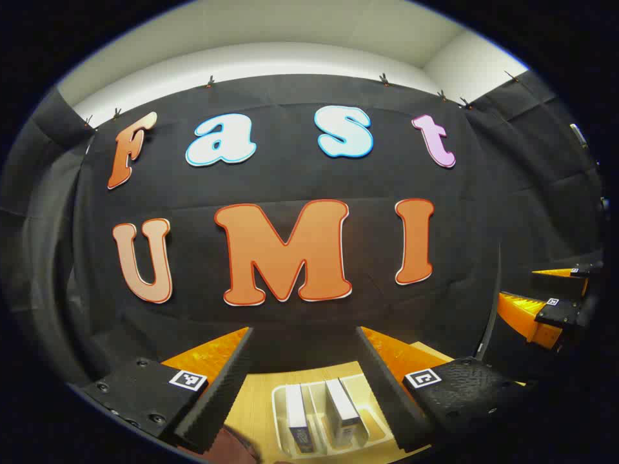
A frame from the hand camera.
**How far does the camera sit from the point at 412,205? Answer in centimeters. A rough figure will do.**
61 cm

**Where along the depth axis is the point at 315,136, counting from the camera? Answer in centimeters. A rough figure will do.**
58 cm

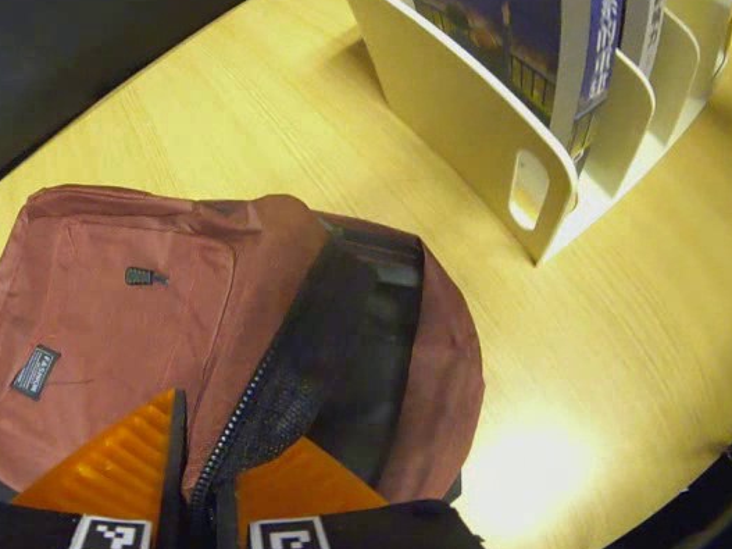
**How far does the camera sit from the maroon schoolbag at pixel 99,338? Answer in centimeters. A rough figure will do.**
29 cm

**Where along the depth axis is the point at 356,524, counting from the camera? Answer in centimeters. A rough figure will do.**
8 cm

